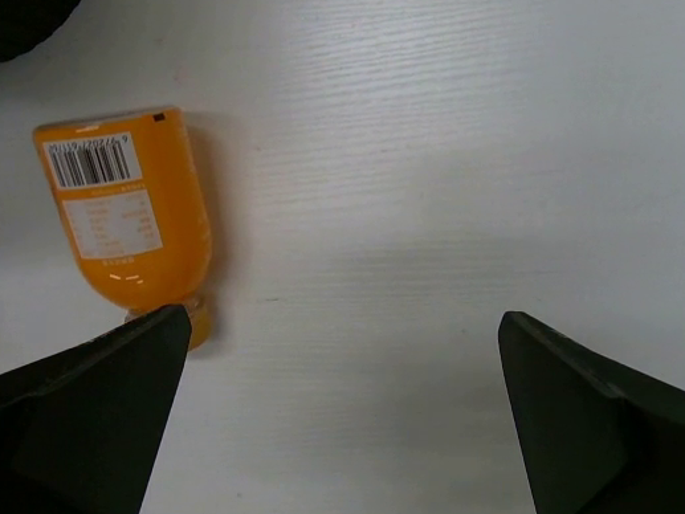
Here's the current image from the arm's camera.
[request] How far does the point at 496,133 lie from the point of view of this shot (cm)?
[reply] 25.5
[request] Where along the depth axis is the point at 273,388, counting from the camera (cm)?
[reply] 29.2
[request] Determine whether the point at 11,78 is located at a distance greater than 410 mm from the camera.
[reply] No.
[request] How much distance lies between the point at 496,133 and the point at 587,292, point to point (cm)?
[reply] 9.2
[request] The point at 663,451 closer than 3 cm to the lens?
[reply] No.
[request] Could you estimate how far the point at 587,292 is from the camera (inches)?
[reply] 10.1
